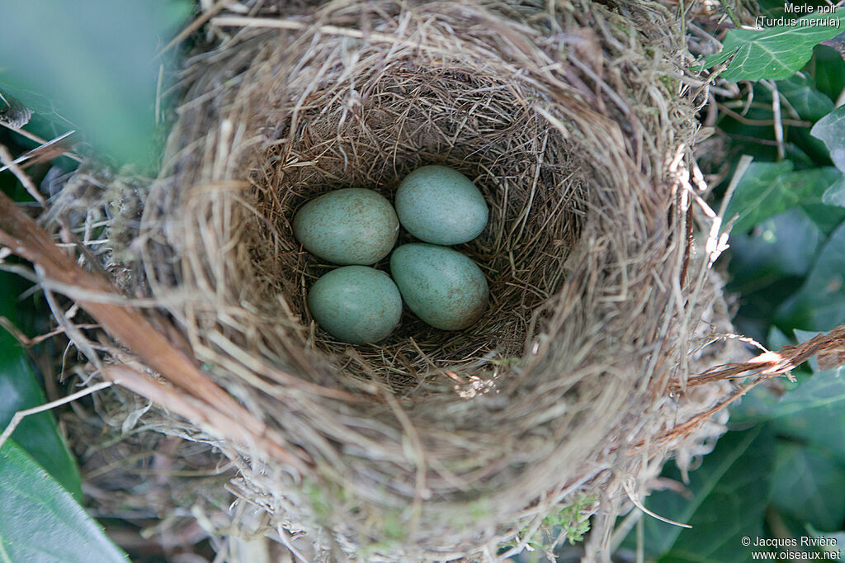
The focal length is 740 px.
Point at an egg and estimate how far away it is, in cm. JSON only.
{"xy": [347, 226], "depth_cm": 20.2}
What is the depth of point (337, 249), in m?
0.205
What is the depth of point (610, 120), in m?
0.168
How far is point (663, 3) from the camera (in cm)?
18.3
